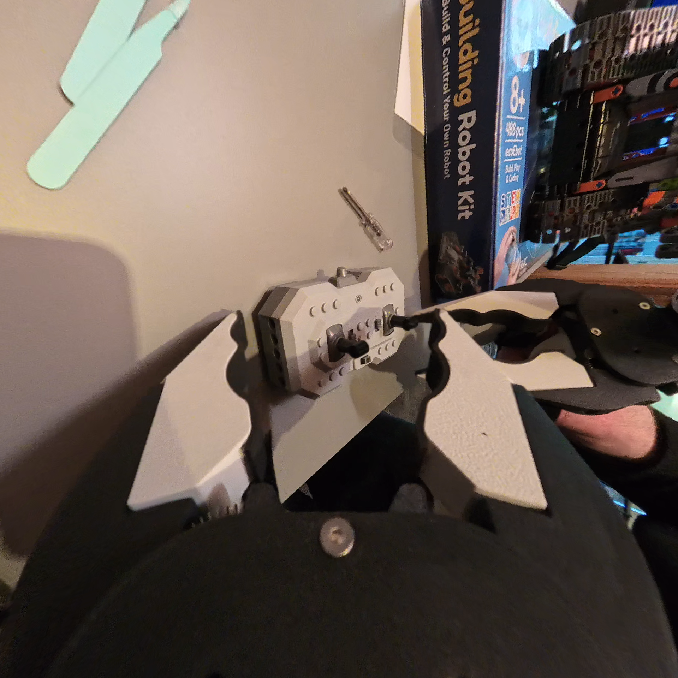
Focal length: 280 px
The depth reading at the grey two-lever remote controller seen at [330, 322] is 15.2 centimeters.
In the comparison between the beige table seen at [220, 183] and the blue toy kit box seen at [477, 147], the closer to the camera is the beige table.
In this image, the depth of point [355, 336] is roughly 16.5 centimeters.
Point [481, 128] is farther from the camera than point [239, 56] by 7.7 centimeters.
